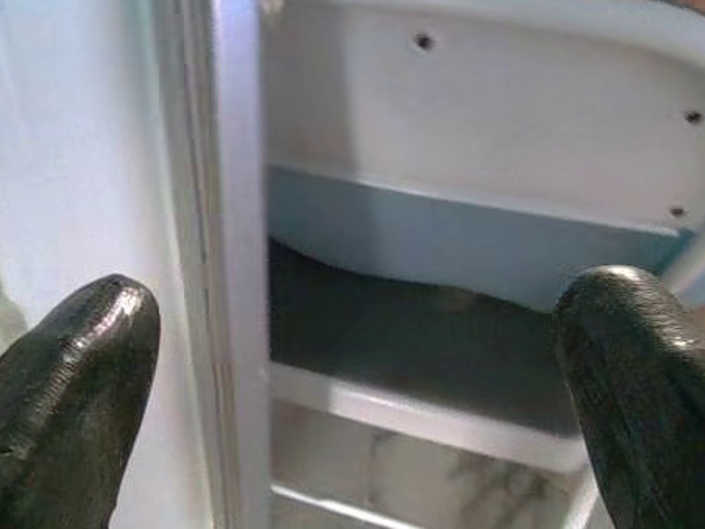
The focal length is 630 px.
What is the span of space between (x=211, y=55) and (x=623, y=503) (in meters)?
0.201

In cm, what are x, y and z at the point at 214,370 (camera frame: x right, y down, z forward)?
(-7.4, 5.7, 33.0)

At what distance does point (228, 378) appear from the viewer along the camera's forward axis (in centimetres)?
33.0

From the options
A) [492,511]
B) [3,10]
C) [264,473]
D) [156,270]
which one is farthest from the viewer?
[492,511]

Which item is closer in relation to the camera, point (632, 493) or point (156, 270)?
point (632, 493)

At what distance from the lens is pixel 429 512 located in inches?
35.73

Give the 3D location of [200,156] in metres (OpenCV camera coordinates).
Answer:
(-0.063, -0.044, 0.255)

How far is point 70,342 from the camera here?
74 millimetres

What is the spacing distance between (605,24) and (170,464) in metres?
0.356

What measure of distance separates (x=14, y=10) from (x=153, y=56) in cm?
4.9

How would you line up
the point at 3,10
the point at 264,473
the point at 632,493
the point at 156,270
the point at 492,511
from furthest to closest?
1. the point at 492,511
2. the point at 264,473
3. the point at 156,270
4. the point at 3,10
5. the point at 632,493

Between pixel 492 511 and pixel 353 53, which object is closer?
pixel 353 53

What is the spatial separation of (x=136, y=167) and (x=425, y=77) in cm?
19.0

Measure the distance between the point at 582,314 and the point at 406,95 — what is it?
1.057ft

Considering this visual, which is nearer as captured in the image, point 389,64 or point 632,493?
point 632,493

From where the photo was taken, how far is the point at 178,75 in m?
0.237

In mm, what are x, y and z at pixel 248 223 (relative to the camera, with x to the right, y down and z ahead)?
(-46, -18, 277)

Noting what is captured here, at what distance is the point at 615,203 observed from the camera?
17.22 inches

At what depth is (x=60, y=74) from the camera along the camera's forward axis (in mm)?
235

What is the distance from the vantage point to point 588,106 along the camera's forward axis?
0.369 meters

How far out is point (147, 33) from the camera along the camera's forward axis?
9.12 inches

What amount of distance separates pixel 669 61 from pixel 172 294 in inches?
10.87

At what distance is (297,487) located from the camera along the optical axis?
0.922 m
